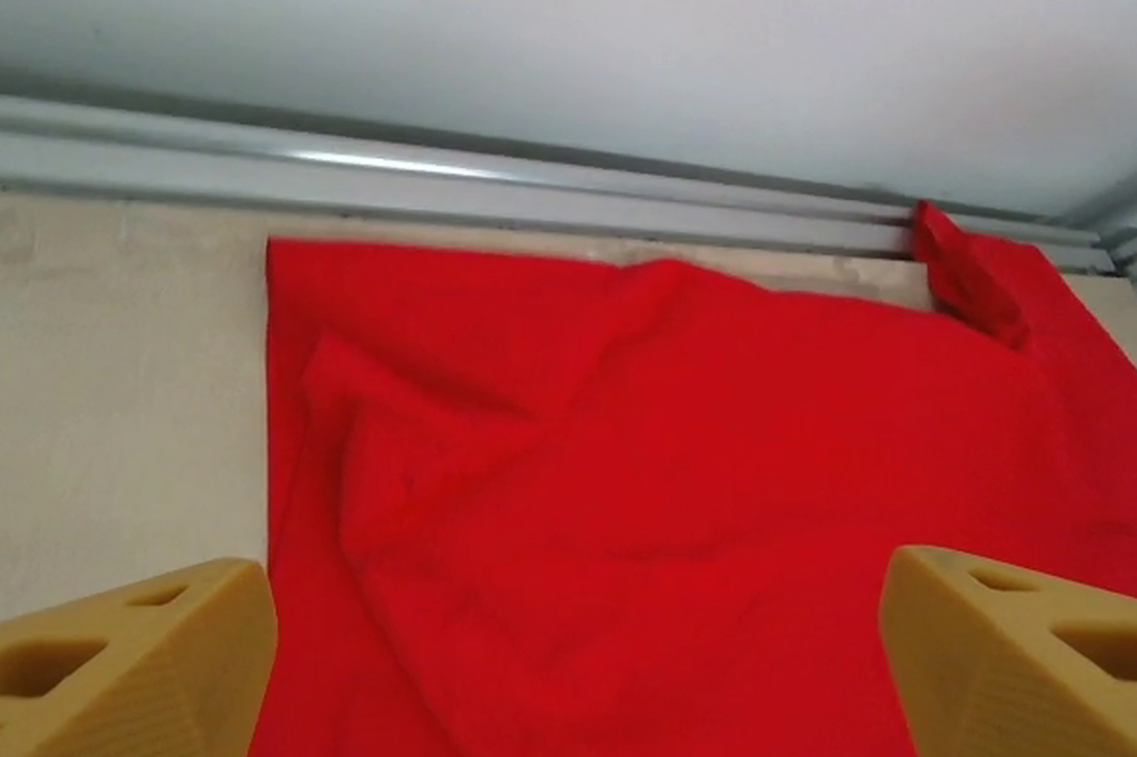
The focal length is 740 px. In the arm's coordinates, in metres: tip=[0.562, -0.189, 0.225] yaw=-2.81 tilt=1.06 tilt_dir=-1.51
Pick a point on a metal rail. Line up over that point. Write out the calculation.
Metal rail: pixel (535, 193)
Where the gripper would land: (322, 691)
Offset right in the image ~ 0.069 m
Offset up in the image ~ 0.237 m
Image right, in the arm's axes = (cos(yaw), sin(yaw)) = (cos(-2.81), sin(-2.81)) = (-0.946, -0.326)
Image up, in the arm's axes = (-sin(yaw), cos(yaw)) = (0.326, -0.946)
Move = offset right * image right + offset up * image up = 0.069 * (-0.946, -0.326) + 0.237 * (0.326, -0.946) = (0.012, -0.247) m
New position = tip + move = (0.562, -0.189) + (0.012, -0.247) = (0.574, -0.436) m
Distance to move = sqrt(0.012**2 + (-0.247)**2) = 0.247 m
Already lined up (within 0.02 m)? 0.247 >= 0.02, so no
